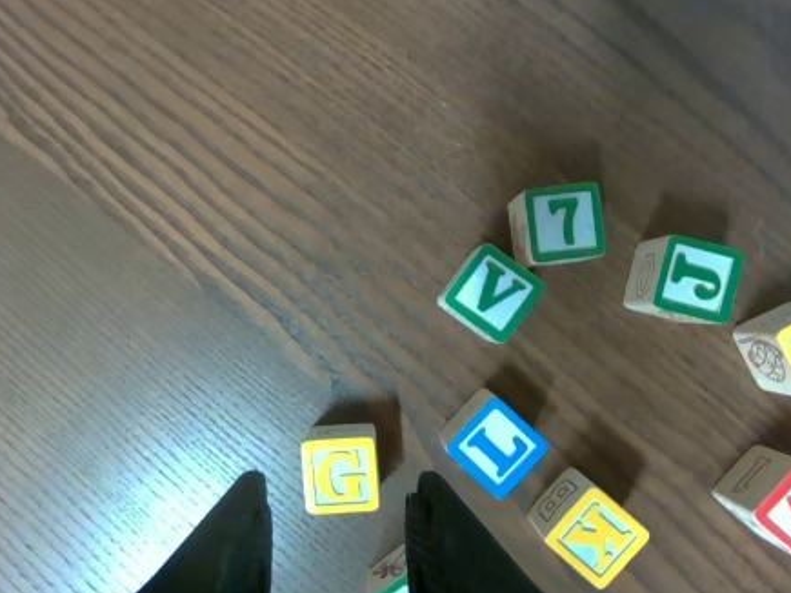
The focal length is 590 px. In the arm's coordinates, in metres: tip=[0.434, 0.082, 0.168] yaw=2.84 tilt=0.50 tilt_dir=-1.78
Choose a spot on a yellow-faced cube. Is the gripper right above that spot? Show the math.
Yellow-faced cube: pixel (339, 448)
Where the gripper would land: (349, 389)
Error right in the picture: about -0.003 m
Error up in the picture: about -0.021 m
Picture right, in the arm's axes = (cos(yaw), sin(yaw)) = (cos(2.84), sin(2.84)) = (-0.955, 0.297)
Picture up, in the arm's axes = (-sin(yaw), cos(yaw)) = (-0.297, -0.955)
Move = error right * picture right + error up * picture up = -0.003 * (-0.955, 0.297) + (-0.021) * (-0.297, -0.955) = (0.009, 0.019) m
Goal = tip + move = (0.434, 0.082) + (0.009, 0.019) = (0.443, 0.101) m
Length of the move = sqrt(0.009^2 + 0.019^2) = 0.021 m
Lined up (within 0.02 m)? 0.021 >= 0.02, so no
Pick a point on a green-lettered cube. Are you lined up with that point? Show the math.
Green-lettered cube: pixel (493, 293)
Where the gripper would land: (349, 389)
Error right in the picture: about 0.058 m
Error up in the picture: about 0.042 m
Picture right, in the arm's axes = (cos(yaw), sin(yaw)) = (cos(2.84), sin(2.84)) = (-0.955, 0.297)
Picture up, in the arm's axes = (-sin(yaw), cos(yaw)) = (-0.297, -0.955)
Move = error right * picture right + error up * picture up = 0.058 * (-0.955, 0.297) + 0.042 * (-0.297, -0.955) = (-0.068, -0.023) m
Goal = tip + move = (0.434, 0.082) + (-0.068, -0.023) = (0.366, 0.059) m
Length of the move = sqrt((-0.068)^2 + (-0.023)^2) = 0.072 m
Lined up (within 0.02 m)? 0.072 >= 0.02, so no
